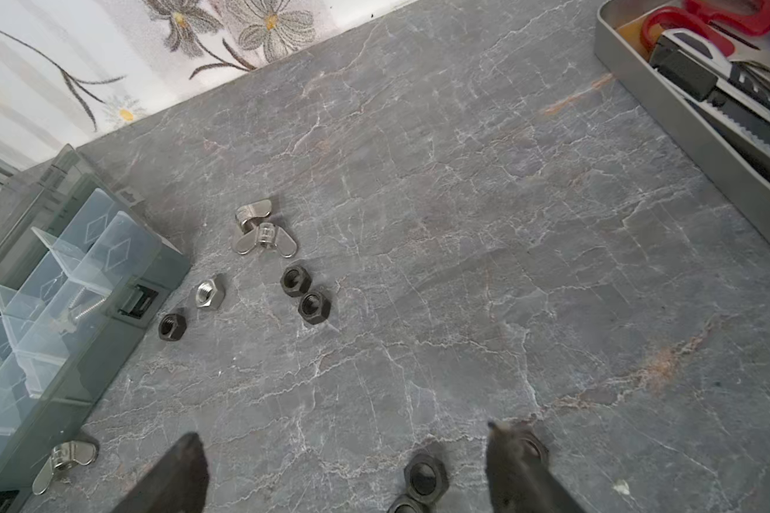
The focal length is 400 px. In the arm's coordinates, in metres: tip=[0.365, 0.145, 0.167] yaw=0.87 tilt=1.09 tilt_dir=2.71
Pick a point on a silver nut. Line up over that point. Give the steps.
Silver nut: at (207, 292)
Going straight down, the gripper lands at: (475, 476)
Error right in the image ≈ -0.205 m
Error up in the image ≈ 0.136 m
Image right, in the arm's axes = (cos(yaw), sin(yaw)) = (cos(0.87), sin(0.87)) = (0.645, 0.764)
Image up, in the arm's axes = (-sin(yaw), cos(yaw)) = (-0.764, 0.645)
Move = error right * image right + error up * image up = -0.205 * (0.645, 0.764) + 0.136 * (-0.764, 0.645) = (-0.236, -0.069) m
Goal = tip + move = (0.365, 0.145) + (-0.236, -0.069) = (0.129, 0.076) m
Distance to move = sqrt((-0.236)^2 + (-0.069)^2) = 0.246 m
Lined up to begin with (within 0.02 m)? 0.246 >= 0.02, so no
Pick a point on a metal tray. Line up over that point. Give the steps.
Metal tray: at (697, 148)
Going straight down, the gripper lands at: (475, 476)
Error right in the image ≈ 0.151 m
Error up in the image ≈ 0.144 m
Image right, in the arm's axes = (cos(yaw), sin(yaw)) = (cos(0.87), sin(0.87)) = (0.645, 0.764)
Image up, in the arm's axes = (-sin(yaw), cos(yaw)) = (-0.764, 0.645)
Move = error right * image right + error up * image up = 0.151 * (0.645, 0.764) + 0.144 * (-0.764, 0.645) = (-0.013, 0.208) m
Goal = tip + move = (0.365, 0.145) + (-0.013, 0.208) = (0.352, 0.353) m
Distance to move = sqrt((-0.013)^2 + 0.208^2) = 0.208 m
Lined up to begin with (within 0.02 m)? 0.208 >= 0.02, so no
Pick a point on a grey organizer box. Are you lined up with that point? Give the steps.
Grey organizer box: at (56, 434)
Going straight down, the gripper lands at: (475, 476)
Error right in the image ≈ -0.341 m
Error up in the image ≈ 0.035 m
Image right, in the arm's axes = (cos(yaw), sin(yaw)) = (cos(0.87), sin(0.87)) = (0.645, 0.764)
Image up, in the arm's axes = (-sin(yaw), cos(yaw)) = (-0.764, 0.645)
Move = error right * image right + error up * image up = -0.341 * (0.645, 0.764) + 0.035 * (-0.764, 0.645) = (-0.247, -0.238) m
Goal = tip + move = (0.365, 0.145) + (-0.247, -0.238) = (0.118, -0.093) m
Distance to move = sqrt((-0.247)^2 + (-0.238)^2) = 0.343 m
Lined up (within 0.02 m)? 0.343 >= 0.02, so no
